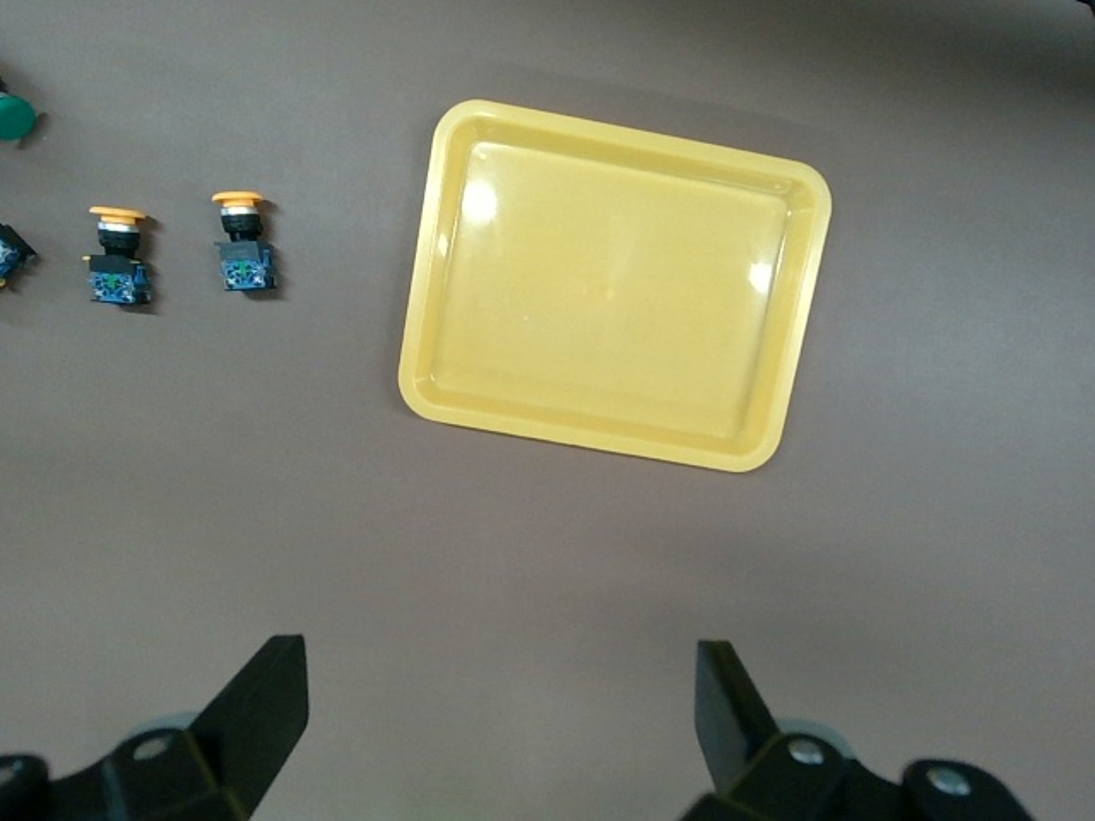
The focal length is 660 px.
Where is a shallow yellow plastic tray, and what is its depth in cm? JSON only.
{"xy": [613, 283], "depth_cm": 57.7}
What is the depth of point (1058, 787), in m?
0.65
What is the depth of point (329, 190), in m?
0.56
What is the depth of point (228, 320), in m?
0.58
